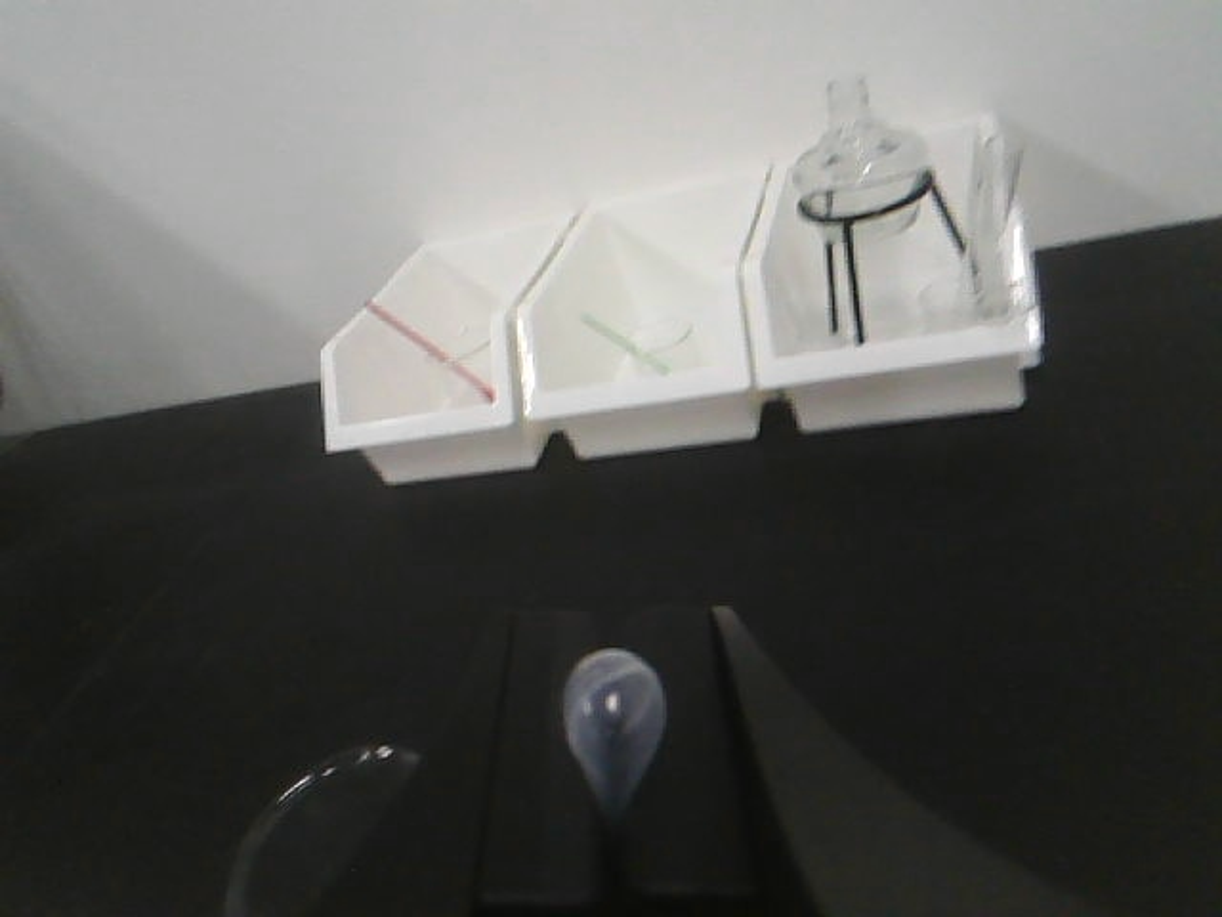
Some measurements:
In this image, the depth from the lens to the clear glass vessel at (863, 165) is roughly 54.5 centimeters.
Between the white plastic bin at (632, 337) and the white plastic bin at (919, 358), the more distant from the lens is the white plastic bin at (632, 337).
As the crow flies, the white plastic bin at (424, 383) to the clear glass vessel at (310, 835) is 45.8 centimeters.
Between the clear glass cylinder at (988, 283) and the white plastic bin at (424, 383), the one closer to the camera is the clear glass cylinder.
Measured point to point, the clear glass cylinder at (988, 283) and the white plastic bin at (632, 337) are 29.2 centimeters apart.
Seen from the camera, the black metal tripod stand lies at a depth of 56.1 centimeters.
